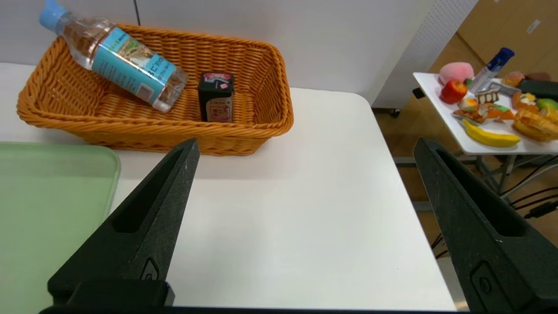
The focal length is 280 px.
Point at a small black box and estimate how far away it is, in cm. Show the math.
Position in the image: (216, 96)
Opposite edges: (199, 97), (232, 97)
Span in the image = 232 - 199 = 33 px
Actual span ≈ 4.1 cm
Distance = focal length × actual span / span in the image = 280 × 4.1 / 33 = 34.8 cm
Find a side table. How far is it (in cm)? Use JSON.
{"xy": [461, 143], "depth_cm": 95.9}
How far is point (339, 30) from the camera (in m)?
0.461
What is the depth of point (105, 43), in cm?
35.2
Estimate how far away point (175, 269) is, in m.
0.305
